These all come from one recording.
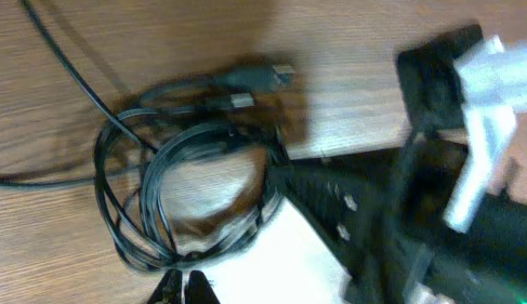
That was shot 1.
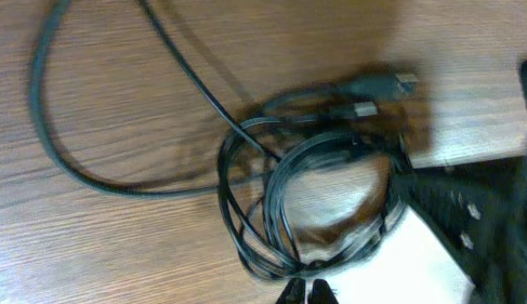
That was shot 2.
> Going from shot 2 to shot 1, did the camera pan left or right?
right
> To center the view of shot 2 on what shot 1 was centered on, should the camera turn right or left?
right
